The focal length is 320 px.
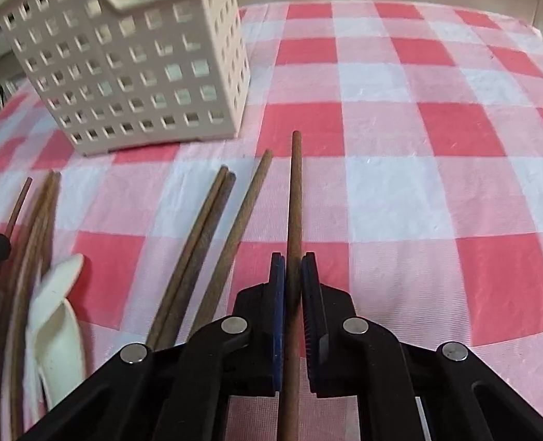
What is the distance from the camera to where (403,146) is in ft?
0.60

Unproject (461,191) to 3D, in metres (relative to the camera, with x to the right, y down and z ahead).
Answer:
(0.108, -0.014, 0.159)

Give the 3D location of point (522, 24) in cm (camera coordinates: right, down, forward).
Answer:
(35.6, -26.8, 28.2)

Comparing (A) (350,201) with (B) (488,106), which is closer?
(A) (350,201)

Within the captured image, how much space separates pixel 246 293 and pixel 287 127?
5.48 inches

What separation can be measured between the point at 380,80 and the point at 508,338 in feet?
0.68

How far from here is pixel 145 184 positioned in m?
0.20

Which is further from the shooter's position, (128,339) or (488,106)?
(488,106)

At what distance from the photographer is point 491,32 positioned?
26.4 cm

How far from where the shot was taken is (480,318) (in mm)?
121

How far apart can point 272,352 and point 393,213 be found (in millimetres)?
113

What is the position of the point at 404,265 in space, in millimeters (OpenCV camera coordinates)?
(63, 23, 143)

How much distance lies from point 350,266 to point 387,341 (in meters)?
0.08

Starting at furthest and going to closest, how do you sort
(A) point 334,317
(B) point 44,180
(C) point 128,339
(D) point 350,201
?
1. (B) point 44,180
2. (D) point 350,201
3. (C) point 128,339
4. (A) point 334,317

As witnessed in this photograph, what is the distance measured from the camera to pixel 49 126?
27.7 cm

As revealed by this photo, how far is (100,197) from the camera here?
200mm

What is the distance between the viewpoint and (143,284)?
15.9 cm

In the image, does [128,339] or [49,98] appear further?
[49,98]

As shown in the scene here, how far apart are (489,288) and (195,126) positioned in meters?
0.20

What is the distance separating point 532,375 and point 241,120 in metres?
0.24

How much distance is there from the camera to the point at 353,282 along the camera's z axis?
144mm

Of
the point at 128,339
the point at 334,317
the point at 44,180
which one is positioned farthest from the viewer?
the point at 44,180

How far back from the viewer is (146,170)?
208 millimetres
